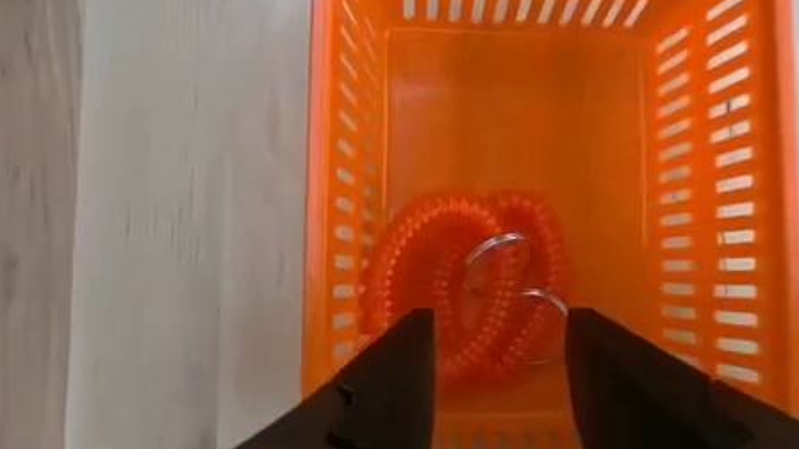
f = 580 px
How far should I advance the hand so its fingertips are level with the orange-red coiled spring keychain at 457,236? I'd say 5.6 cm.
